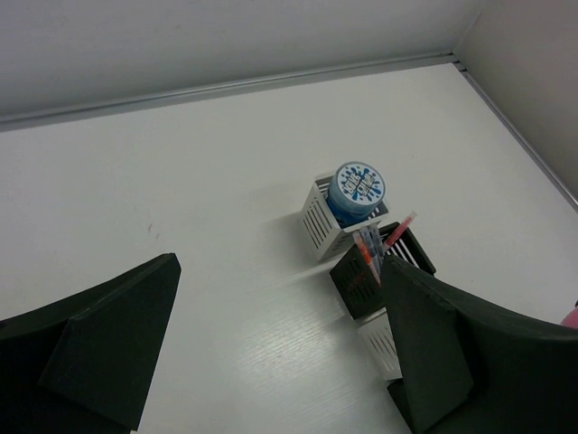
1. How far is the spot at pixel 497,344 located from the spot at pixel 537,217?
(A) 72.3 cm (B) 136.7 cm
(A) 72.3 cm
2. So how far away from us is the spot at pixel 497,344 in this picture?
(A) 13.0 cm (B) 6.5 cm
(B) 6.5 cm
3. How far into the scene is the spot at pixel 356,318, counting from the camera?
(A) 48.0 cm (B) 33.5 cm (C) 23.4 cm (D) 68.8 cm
(A) 48.0 cm
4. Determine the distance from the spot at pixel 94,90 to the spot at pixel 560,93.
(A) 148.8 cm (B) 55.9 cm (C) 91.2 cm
(C) 91.2 cm
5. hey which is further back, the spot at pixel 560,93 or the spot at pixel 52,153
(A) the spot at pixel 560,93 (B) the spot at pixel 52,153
(A) the spot at pixel 560,93
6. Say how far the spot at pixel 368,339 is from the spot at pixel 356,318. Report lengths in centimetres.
3.1 cm
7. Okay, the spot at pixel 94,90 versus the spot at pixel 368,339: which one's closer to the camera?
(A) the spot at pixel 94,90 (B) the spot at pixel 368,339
(B) the spot at pixel 368,339
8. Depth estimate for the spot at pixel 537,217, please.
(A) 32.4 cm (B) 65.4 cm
(B) 65.4 cm
